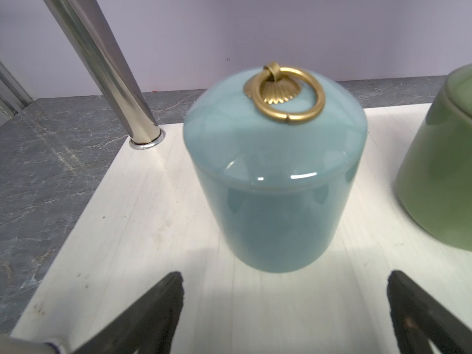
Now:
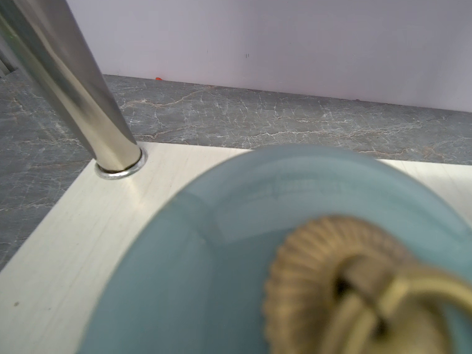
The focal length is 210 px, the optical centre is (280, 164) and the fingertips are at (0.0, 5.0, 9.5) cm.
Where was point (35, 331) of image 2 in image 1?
[120, 226]
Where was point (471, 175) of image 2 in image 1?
[407, 111]
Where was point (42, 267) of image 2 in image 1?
[112, 199]
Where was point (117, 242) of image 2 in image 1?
[158, 180]
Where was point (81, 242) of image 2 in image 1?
[133, 183]
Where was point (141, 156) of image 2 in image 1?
[161, 133]
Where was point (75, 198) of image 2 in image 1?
[121, 163]
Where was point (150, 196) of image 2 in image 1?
[173, 154]
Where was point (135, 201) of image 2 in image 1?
[163, 158]
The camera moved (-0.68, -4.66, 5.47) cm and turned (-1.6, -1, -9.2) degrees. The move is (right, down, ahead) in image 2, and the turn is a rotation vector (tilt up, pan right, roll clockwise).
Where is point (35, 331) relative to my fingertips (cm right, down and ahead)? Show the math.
In image 1: (120, 226)
Lens distortion: small
Corrected for the turn = (120, 226) rotated by (1.6, 1, 9.2) degrees = (119, 193)
Parallax in y = 193 - 331 = -138 px
Pixels from centre = 193 - 164 = 29 px
Depth = (focal length * move down - pixels from centre * move ahead) / parallax = (210 * (-4.66) - 29 * 5.47) / (-138) = (-978.6 - 158.63) / (-138) = -1137.23 / (-138) = 8.2 cm
Right of the camera ~ -9.6 cm
Down from the camera ~ 6.1 cm
Offset = (right, down, depth) - fingertips = (-9.6, 6.1, 8.2) - (0.0, 5.0, 9.5) = (-9.6, 1.1, -1.3) cm
Between the fingers? no
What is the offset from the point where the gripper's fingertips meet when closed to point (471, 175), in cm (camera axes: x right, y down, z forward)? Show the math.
In image 1: (407, 111)
Lens distortion: small
Corrected for the turn = (407, 111) rotated by (1.6, 1, 9.2) degrees = (420, 126)
Parallax in x = 420 - 471 = -51 px
Pixels from centre = 420 - 280 = 140 px
Depth = (focal length * move right - pixels from centre * move ahead) / parallax = (210 * (-0.68) - 140 * 5.47) / (-51) = (-142.8 - 765.8) / (-51) = -908.6 / (-51) = 17.8 cm
Right of the camera ~ 16.3 cm
Down from the camera ~ 0.8 cm
Offset = (right, down, depth) - fingertips = (16.3, 0.8, 17.8) - (0.0, 5.0, 9.5) = (16.3, -4.2, 8.3) cm
Between the fingers? no
